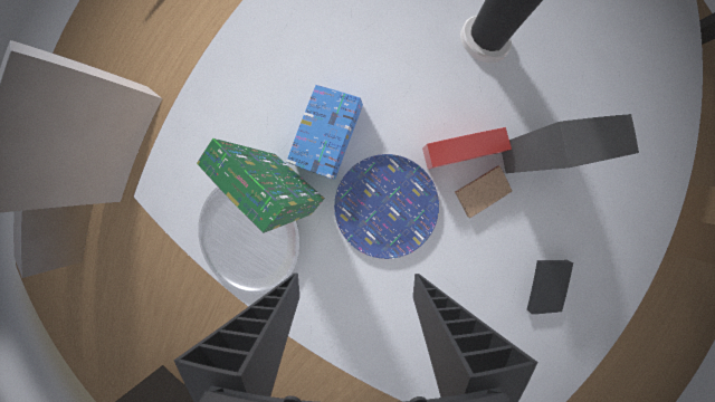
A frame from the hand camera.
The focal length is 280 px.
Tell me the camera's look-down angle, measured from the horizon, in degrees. 83 degrees.
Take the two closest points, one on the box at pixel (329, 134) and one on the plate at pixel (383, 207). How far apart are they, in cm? 1.1 cm.
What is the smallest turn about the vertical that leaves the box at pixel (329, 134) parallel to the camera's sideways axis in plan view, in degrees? 70 degrees.
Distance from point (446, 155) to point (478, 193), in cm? 8.7 cm.
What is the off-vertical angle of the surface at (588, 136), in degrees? 90 degrees.
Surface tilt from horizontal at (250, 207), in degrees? 0 degrees.
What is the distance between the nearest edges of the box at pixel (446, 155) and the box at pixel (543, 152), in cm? 0.5 cm.
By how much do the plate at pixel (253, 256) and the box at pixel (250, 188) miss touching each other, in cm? 0.6 cm.
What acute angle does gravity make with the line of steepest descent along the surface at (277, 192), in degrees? 0 degrees.
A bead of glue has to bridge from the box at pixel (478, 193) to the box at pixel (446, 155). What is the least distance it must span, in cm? 2.0 cm.
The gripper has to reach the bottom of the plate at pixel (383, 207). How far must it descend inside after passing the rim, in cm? 0.9 cm.
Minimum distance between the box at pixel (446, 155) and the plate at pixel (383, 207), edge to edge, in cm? 0.6 cm.
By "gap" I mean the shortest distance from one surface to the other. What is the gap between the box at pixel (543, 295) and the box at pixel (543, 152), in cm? 15.7 cm.
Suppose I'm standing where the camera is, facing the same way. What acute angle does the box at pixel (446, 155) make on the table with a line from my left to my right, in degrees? 14 degrees.
